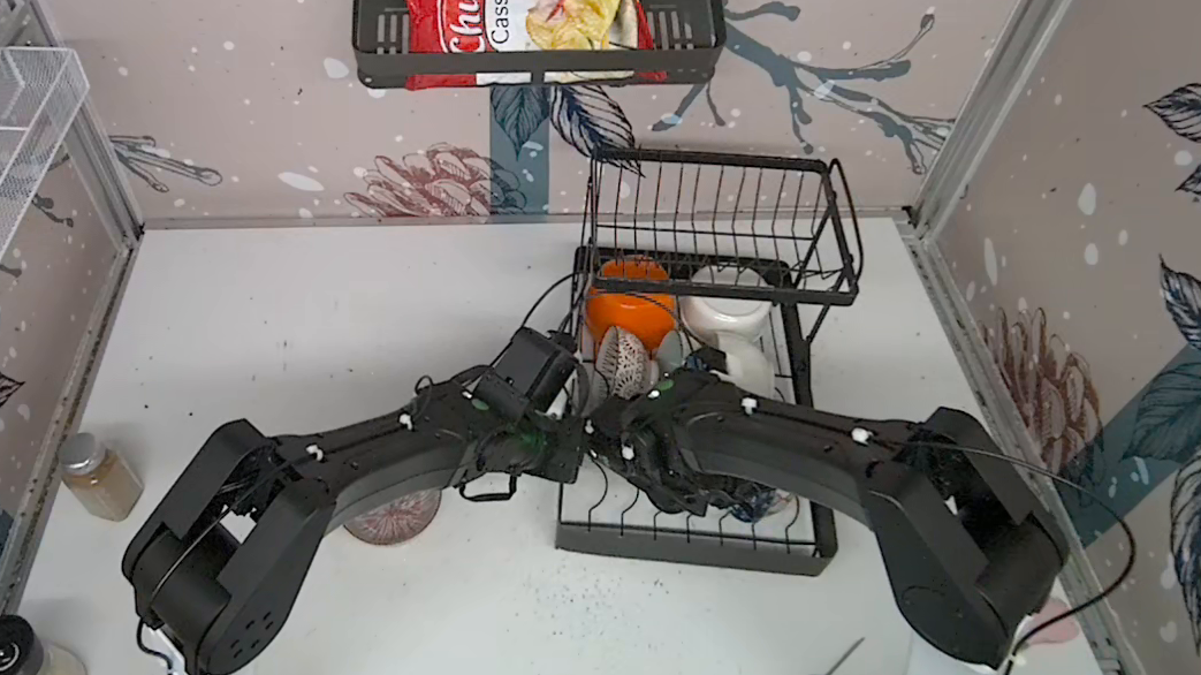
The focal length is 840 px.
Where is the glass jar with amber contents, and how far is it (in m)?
(97, 476), 0.882 m
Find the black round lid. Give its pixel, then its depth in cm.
(1, 637), 74.2 cm
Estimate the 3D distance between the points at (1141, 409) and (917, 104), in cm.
46.6
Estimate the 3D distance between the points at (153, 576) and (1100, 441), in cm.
97.8
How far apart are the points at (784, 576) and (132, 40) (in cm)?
99.0
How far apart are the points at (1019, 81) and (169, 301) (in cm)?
115.9
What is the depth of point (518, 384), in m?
0.732
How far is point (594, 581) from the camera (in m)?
0.893
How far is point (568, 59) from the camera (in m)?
0.898
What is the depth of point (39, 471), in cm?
102.9
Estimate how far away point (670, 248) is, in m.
1.146
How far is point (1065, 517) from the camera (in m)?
0.982
